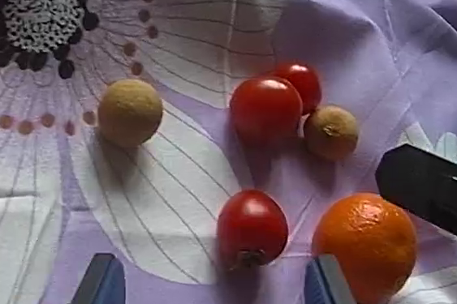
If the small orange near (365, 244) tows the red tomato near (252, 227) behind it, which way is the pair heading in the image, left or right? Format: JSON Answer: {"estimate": "right"}
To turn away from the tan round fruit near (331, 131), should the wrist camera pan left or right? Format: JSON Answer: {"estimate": "left"}
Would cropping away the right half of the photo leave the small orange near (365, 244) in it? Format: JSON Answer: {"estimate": "no"}
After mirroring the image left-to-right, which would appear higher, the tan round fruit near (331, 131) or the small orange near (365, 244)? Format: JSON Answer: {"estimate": "the tan round fruit"}
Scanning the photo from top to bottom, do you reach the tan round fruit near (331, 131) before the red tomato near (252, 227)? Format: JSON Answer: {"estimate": "yes"}
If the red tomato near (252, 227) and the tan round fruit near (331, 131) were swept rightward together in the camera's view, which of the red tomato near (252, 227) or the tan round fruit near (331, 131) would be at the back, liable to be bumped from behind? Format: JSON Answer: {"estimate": "the red tomato"}
